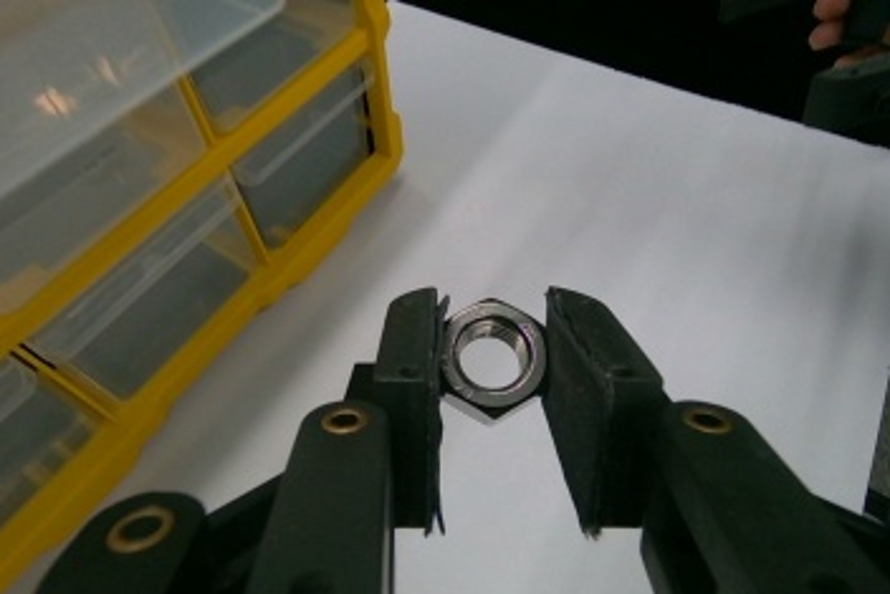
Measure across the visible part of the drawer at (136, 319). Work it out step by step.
Actual span: about 10.9 cm
Edge pixels: (73, 374), (241, 231)
Span in pixels = sqrt((241 - 73)^2 + (374 - 231)^2) = 221 px
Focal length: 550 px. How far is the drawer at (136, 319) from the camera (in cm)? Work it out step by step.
Distance from the camera = focal length * actual span / span in pixels = 550 * 10.9 / 221 = 27.1 cm
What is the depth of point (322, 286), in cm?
35.9
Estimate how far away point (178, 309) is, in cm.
29.4
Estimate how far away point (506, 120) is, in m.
0.45
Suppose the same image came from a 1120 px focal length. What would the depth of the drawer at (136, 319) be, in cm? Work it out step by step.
Distance from the camera = focal length * actual span / span in pixels = 1120 * 10.9 / 221 = 55.2 cm
